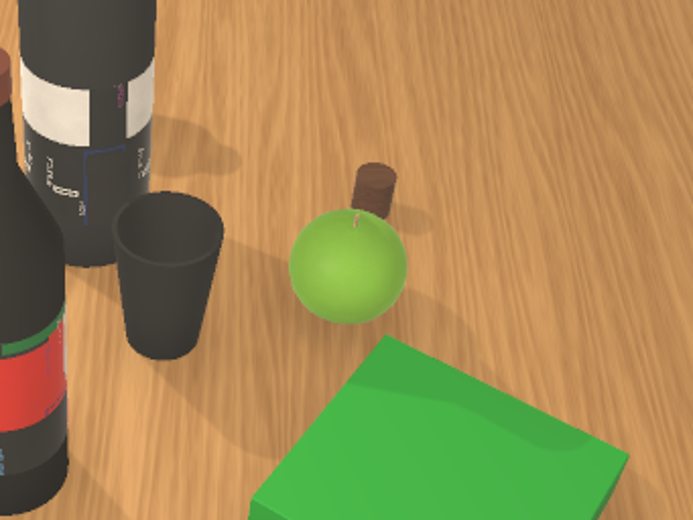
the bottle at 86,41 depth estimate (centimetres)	82.2
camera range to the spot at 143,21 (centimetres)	83.8
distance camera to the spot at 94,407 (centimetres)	85.9
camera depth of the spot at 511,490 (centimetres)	80.5
